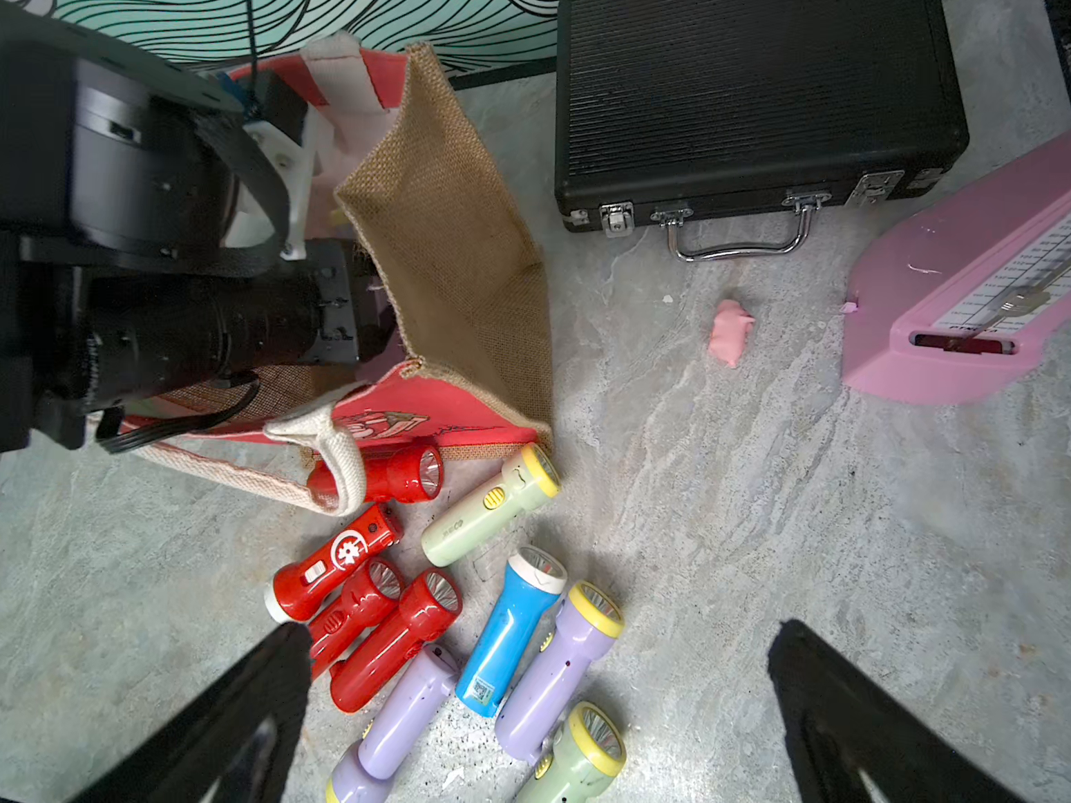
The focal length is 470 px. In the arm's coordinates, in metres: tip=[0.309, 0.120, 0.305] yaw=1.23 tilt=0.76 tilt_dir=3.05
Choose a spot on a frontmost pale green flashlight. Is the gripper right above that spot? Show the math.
Frontmost pale green flashlight: pixel (575, 772)
Spot straight below the gripper: (614, 556)
Gap right in the picture ≈ -0.030 m
Gap up in the picture ≈ -0.130 m
Picture right, in the arm's axes = (cos(yaw), sin(yaw)) = (cos(1.23), sin(1.23)) = (0.334, 0.942)
Picture up, in the arm's axes = (-sin(yaw), cos(yaw)) = (-0.942, 0.334)
Move = gap right × picture right + gap up × picture up = -0.030 × (0.334, 0.942) + (-0.130) × (-0.942, 0.334) = (0.112, -0.072) m
New position = tip + move = (0.309, 0.120) + (0.112, -0.072) = (0.421, 0.048) m
Length of the move = √(0.112² + (-0.072)²) = 0.133 m
Lined up (within 0.02 m)? 0.133 ≥ 0.02, so no
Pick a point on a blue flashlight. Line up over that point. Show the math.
Blue flashlight: pixel (534, 576)
Spot straight below the gripper: (614, 556)
Gap right in the picture ≈ -0.057 m
Gap up in the picture ≈ -0.013 m
Picture right, in the arm's axes = (cos(yaw), sin(yaw)) = (cos(1.23), sin(1.23)) = (0.334, 0.942)
Picture up, in the arm's axes = (-sin(yaw), cos(yaw)) = (-0.942, 0.334)
Move = gap right × picture right + gap up × picture up = -0.057 × (0.334, 0.942) + (-0.013) × (-0.942, 0.334) = (-0.007, -0.058) m
New position = tip + move = (0.309, 0.120) + (-0.007, -0.058) = (0.302, 0.062) m
Length of the move = √((-0.007)² + (-0.058)²) = 0.058 m
Already lined up (within 0.02 m)? 0.058 ≥ 0.02, so no
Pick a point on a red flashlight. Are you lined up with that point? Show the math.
Red flashlight: pixel (423, 617)
Spot straight below the gripper: (614, 556)
Gap right in the picture ≈ -0.148 m
Gap up in the picture ≈ -0.044 m
Picture right, in the arm's axes = (cos(yaw), sin(yaw)) = (cos(1.23), sin(1.23)) = (0.334, 0.942)
Picture up, in the arm's axes = (-sin(yaw), cos(yaw)) = (-0.942, 0.334)
Move = gap right × picture right + gap up × picture up = -0.148 × (0.334, 0.942) + (-0.044) × (-0.942, 0.334) = (-0.008, -0.154) m
New position = tip + move = (0.309, 0.120) + (-0.008, -0.154) = (0.301, -0.034) m
Length of the move = √((-0.008)² + (-0.154)²) = 0.154 m
Lined up (within 0.02 m)? 0.154 ≥ 0.02, so no
